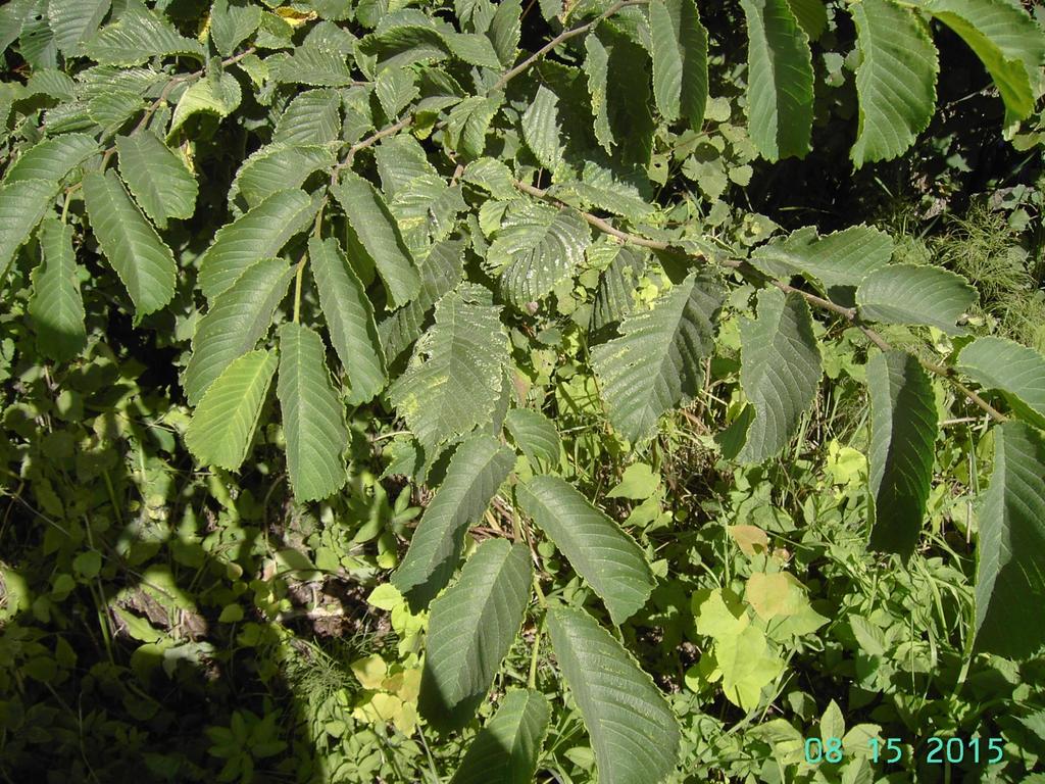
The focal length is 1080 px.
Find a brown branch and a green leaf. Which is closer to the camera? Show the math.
Brown branch: at (779, 285), depth ≈ 58.8 cm
Green leaf: at (899, 449), depth ≈ 51.9 cm
Depths: 51.9 < 58.8
Closer: green leaf
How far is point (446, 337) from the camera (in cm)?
64.3
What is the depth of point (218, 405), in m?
0.576
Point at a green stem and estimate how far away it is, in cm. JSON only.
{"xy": [534, 656], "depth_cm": 59.9}
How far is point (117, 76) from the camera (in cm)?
71.0
